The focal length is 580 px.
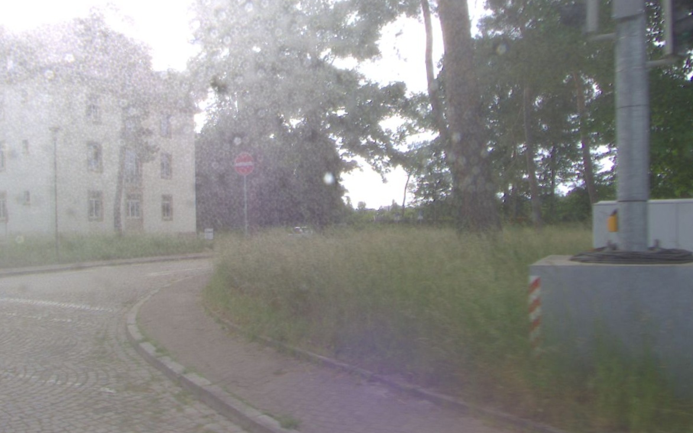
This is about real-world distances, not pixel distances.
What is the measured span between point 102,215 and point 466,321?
42298 millimetres

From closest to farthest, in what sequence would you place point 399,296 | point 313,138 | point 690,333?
1. point 690,333
2. point 399,296
3. point 313,138

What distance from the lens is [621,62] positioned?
497 centimetres

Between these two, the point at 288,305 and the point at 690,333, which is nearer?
the point at 690,333

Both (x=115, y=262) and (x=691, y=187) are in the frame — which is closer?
(x=691, y=187)

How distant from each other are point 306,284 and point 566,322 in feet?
12.2

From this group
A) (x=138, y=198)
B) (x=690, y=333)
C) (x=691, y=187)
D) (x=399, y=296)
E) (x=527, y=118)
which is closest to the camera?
(x=690, y=333)

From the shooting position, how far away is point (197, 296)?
39.4 ft

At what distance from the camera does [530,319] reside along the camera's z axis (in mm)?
4495

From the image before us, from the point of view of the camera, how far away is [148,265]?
73.0 feet

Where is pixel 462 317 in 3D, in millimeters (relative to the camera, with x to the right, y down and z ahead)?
(939, 802, 4901)

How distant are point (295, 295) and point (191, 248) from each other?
2561cm

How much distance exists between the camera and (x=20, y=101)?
129 feet

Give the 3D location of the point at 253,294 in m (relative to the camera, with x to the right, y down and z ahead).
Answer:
(-1.53, 1.22, 9.41)

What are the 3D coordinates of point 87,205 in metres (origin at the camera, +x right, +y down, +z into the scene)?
(-19.10, -0.80, 41.05)

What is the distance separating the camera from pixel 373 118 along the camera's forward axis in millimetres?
17041

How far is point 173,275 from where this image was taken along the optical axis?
61.3 feet

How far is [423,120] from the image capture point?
22.8 meters

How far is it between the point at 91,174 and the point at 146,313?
3546 centimetres

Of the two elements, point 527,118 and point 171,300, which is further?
point 527,118

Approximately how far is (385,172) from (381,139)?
2007 mm

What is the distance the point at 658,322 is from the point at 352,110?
563 inches

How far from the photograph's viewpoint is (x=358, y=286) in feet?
23.1
